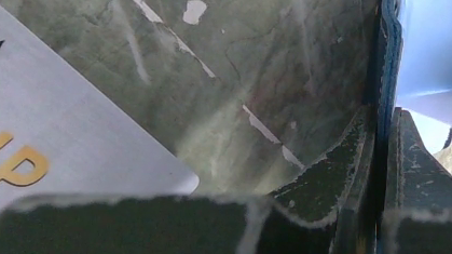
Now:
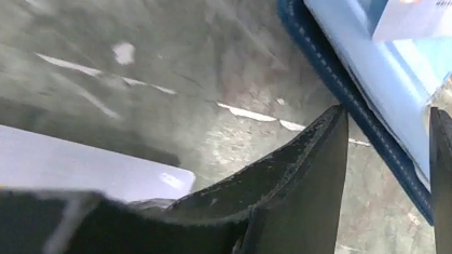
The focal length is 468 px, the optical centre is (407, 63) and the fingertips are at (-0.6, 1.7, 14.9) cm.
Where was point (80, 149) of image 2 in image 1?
[107, 107]
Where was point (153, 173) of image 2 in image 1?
[162, 166]
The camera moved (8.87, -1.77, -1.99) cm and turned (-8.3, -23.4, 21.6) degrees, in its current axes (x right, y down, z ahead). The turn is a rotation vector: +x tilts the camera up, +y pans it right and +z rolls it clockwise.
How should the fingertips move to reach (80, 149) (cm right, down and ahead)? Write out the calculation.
Match in image 1: (107, 107)
Lens distortion: small
Without the rotation = (107, 107) rotated by (8.3, 23.4, -21.6) degrees = (348, 97)
Disparity in x = 348 - 80 = 268 px
Pixels from centre = 348 - 407 = -59 px
Depth = (focal length * move right - pixels from centre * move ahead) / disparity = (468 * 8.87 - (-59) * (-1.99)) / 268 = (4151.16 - 117.41) / 268 = 4033.75 / 268 = 15.1 cm
Right of the camera: about -10.8 cm
Down from the camera: about 2.8 cm
Offset = (right, down, depth) - fingertips = (-10.8, 2.8, 15.1) - (-0.6, 1.7, 14.9) = (-10.2, 1.1, 0.2) cm
Would the fingertips close on that exact spot? no
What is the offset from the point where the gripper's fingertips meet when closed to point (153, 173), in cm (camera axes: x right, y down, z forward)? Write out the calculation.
Match in image 1: (162, 166)
Lens distortion: small
Without the rotation = (162, 166) rotated by (8.3, 23.4, -21.6) degrees = (407, 130)
Disparity in x = 407 - 153 = 254 px
Pixels from centre = 407 - 407 = 0 px
Depth = (focal length * move right - pixels from centre * move ahead) / disparity = (468 * 8.87 - 0 * (-1.99)) / 254 = (4151.16 - 0) / 254 = 4151.16 / 254 = 16.3 cm
Right of the camera = (x - centre x) * depth / focal length = (153 - 407) * 16.3 / 468 = -8.8 cm
Down from the camera = (y - centre y) * depth / focal length = (173 - 63) * 16.3 / 468 = 3.8 cm
Offset = (right, down, depth) - fingertips = (-8.8, 3.8, 16.3) - (-0.6, 1.7, 14.9) = (-8.2, 2.1, 1.4) cm
Would the fingertips close on that exact spot? no
